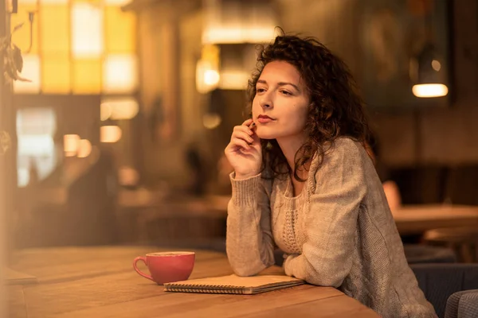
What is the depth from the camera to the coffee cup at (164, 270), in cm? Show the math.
Edge pixels: (133, 267), (194, 263)
Physical span across the view ≈ 11.7 cm
Span in pixels = √((194 - 133)² + (267 - 263)²) = 61 px
Focal length ≈ 1110 px
Depth = focal length × physical span / span in pixels = 1110 × 11.7 / 61 = 212.9 cm
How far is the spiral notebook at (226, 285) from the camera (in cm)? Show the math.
Edge pixels: (163, 285), (303, 284)
Physical span across the view ≈ 25.2 cm
Span in pixels = √((303 - 163)² + (285 - 284)²) = 140 px
Depth = focal length × physical span / span in pixels = 1110 × 25.2 / 140 = 199.8 cm
